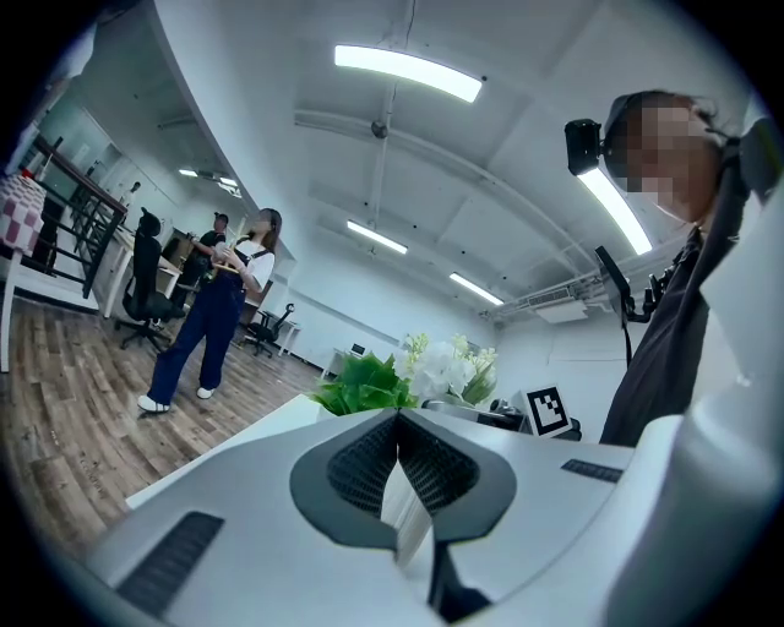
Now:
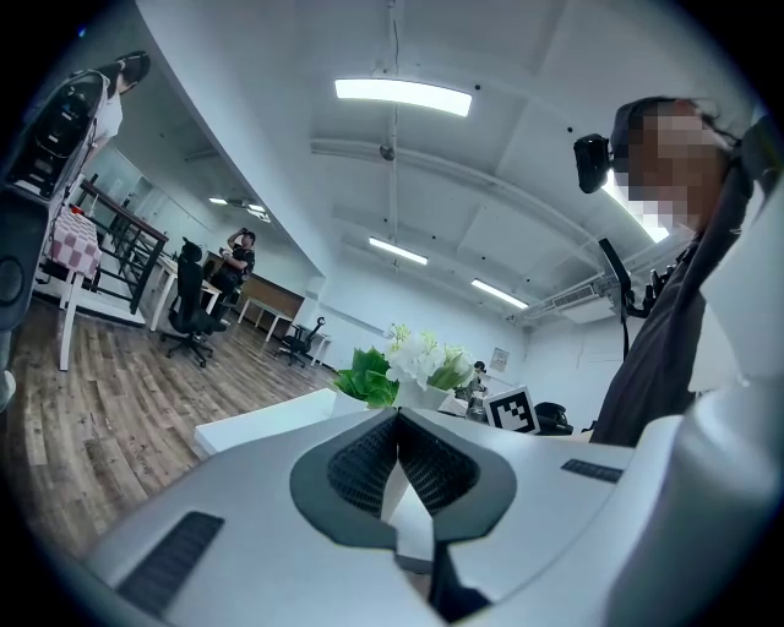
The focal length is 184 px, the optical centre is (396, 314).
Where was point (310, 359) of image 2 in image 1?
[278, 348]
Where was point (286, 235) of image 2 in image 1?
[257, 213]
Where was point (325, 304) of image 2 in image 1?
[295, 289]
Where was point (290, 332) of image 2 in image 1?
[257, 319]
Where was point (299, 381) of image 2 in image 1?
[266, 373]
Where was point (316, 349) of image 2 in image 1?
[284, 338]
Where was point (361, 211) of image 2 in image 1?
[341, 192]
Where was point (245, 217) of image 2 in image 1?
[215, 191]
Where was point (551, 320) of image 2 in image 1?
[524, 318]
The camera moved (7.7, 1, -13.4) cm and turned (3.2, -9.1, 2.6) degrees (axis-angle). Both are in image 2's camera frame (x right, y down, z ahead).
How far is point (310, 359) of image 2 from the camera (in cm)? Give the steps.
Match in image 1: (278, 348)
Lens distortion: too large to triangulate
Depth by eye ≈ 403.2 cm
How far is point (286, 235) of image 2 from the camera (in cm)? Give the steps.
Match in image 1: (257, 213)
Lens distortion: too large to triangulate
Depth by eye ≈ 307.5 cm
